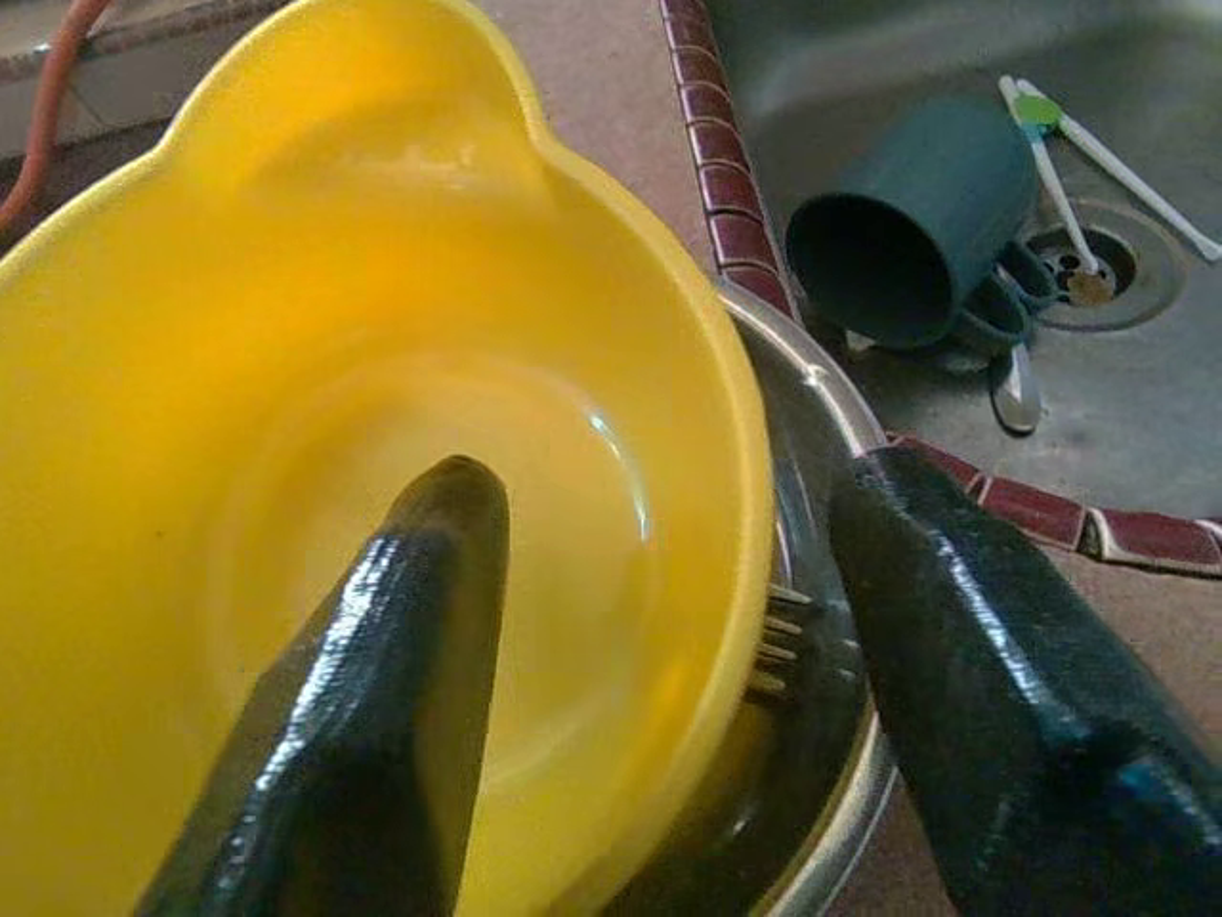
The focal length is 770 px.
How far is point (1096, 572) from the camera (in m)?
0.14
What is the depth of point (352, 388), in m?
0.15
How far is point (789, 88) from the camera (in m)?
0.44
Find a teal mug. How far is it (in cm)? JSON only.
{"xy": [940, 281], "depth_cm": 33.6}
